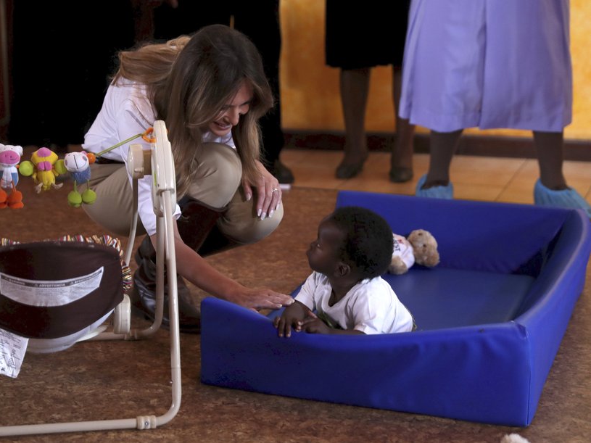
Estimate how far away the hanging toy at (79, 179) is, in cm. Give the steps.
Edges: (78, 151), (80, 206)
True span: about 12.4 cm
Apparent span = sqrt((80 - 78)^2 + (206 - 151)^2) = 55 px
Focal length: about 2640 px
Depth = focal length * true span / apparent span = 2640 * 12.4 / 55 = 595.2 cm
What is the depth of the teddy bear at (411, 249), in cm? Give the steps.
Edges: (391, 258), (440, 258)
True span: about 12.6 cm
Apparent span = 440 - 391 = 49 px
Depth = focal length * true span / apparent span = 2640 * 12.6 / 49 = 678.9 cm
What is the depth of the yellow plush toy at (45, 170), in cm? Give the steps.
Edges: (31, 154), (61, 187)
True span: about 9.9 cm
Apparent span = sqrt((61 - 31)^2 + (187 - 154)^2) = 45 px
Depth = focal length * true span / apparent span = 2640 * 9.9 / 45 = 580.8 cm
